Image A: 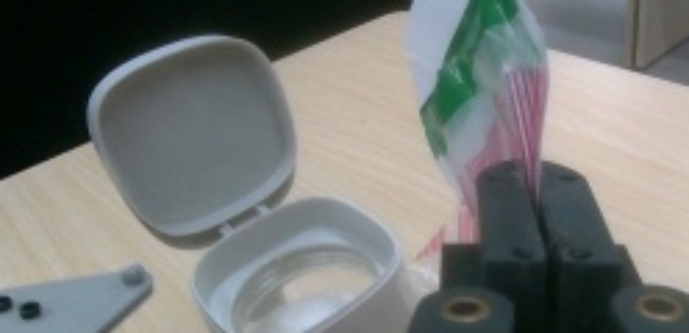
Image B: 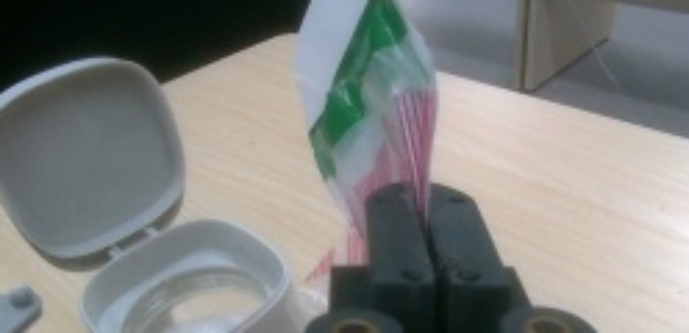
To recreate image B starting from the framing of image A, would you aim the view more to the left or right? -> right
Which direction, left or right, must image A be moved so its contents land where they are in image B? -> left
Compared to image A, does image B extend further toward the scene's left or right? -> right
